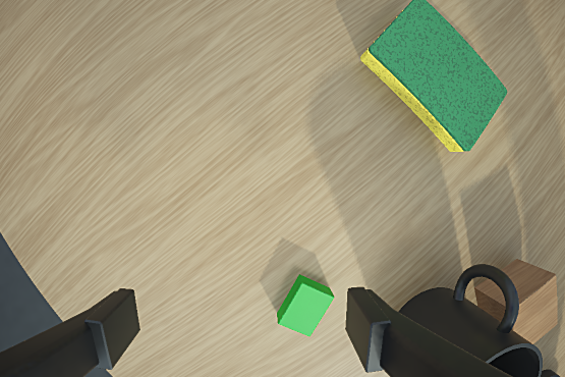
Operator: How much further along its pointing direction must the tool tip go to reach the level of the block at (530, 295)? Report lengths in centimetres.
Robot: 8.2 cm.
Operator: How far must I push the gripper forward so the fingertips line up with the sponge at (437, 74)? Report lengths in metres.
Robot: 0.112 m.
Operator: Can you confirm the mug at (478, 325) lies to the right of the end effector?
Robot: Yes.
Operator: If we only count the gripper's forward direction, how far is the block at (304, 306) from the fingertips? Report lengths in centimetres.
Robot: 11.9 cm.
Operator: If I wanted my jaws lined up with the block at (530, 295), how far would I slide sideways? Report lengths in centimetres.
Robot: Right by 22.5 cm.
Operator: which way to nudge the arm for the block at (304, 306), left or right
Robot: Right.
